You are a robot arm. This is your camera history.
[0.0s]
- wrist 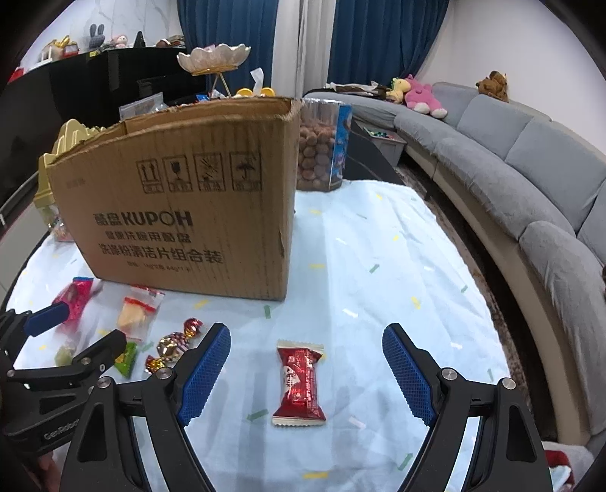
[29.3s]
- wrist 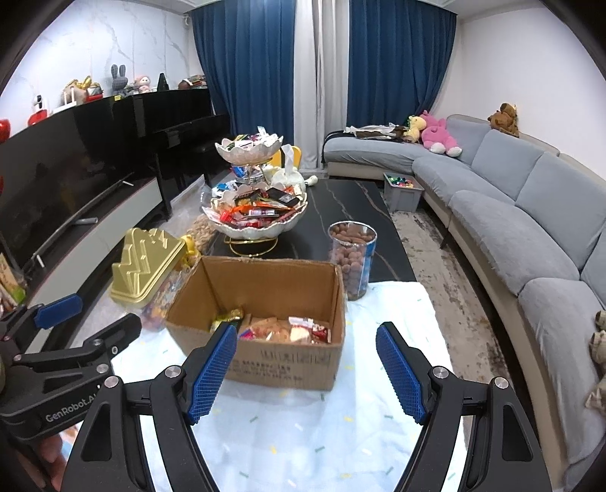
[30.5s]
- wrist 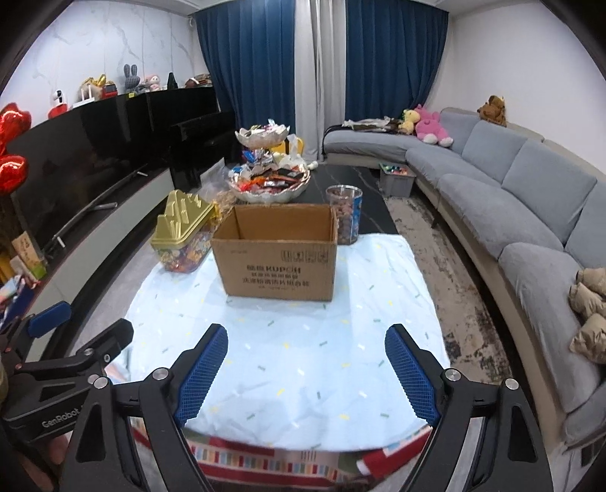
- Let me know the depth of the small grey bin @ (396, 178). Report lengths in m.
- Approx. 1.703 metres.
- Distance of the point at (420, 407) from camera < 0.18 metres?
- Yes.
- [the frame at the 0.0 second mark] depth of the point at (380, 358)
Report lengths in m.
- Approx. 0.170 metres.
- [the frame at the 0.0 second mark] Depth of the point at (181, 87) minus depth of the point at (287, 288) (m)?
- Approx. 1.240 metres.
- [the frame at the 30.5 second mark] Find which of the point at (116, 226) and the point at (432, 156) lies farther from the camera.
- The point at (432, 156).
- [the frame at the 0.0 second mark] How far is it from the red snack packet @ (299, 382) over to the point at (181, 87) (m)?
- Approx. 2.407 metres.
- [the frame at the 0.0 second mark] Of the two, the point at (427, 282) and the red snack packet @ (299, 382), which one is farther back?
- The point at (427, 282).
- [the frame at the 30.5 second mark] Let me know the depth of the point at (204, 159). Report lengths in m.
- Approx. 2.016 metres.
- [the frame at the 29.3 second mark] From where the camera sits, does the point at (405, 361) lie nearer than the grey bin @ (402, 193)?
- Yes.
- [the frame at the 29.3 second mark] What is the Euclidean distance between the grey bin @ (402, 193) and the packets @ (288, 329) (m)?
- Approx. 1.519 metres.
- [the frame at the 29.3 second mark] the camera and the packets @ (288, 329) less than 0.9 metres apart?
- Yes.
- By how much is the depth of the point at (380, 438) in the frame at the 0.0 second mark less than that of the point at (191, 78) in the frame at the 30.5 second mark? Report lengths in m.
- 1.730 metres.
